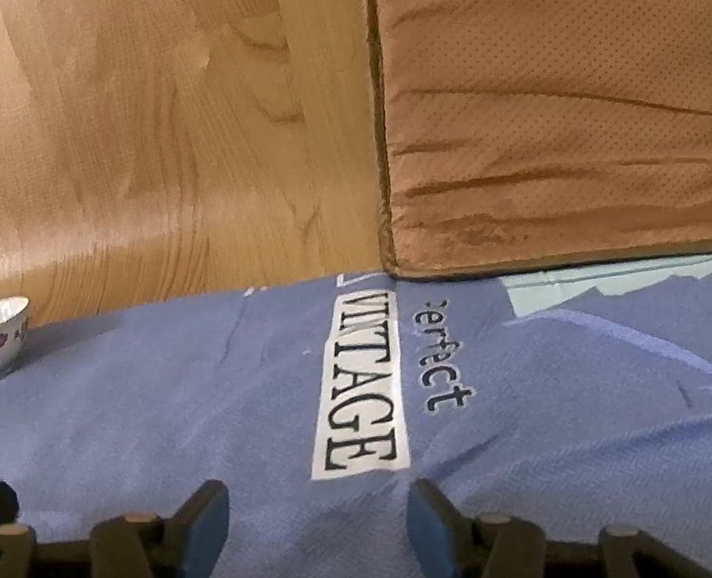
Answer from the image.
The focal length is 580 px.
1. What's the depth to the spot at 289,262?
approx. 16.8 in
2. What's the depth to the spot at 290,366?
approx. 10.7 in
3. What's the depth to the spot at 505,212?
approx. 15.7 in
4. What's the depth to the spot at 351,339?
approx. 11.0 in
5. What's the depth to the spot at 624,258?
approx. 12.6 in
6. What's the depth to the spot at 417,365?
approx. 9.7 in
